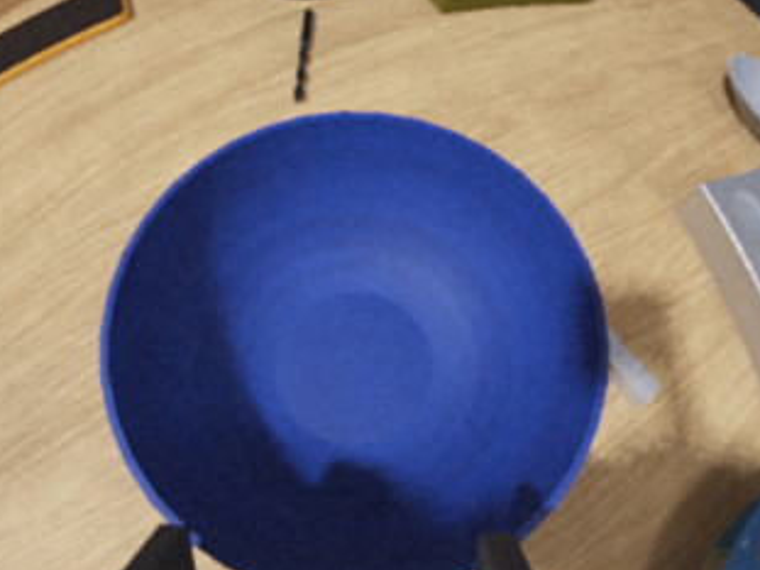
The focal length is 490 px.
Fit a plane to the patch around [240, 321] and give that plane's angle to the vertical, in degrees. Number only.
52
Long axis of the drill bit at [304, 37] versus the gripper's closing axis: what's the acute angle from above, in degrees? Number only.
89
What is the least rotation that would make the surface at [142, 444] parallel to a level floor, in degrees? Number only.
78
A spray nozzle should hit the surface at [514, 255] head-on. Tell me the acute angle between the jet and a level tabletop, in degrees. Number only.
27
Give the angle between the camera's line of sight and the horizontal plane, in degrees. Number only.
66
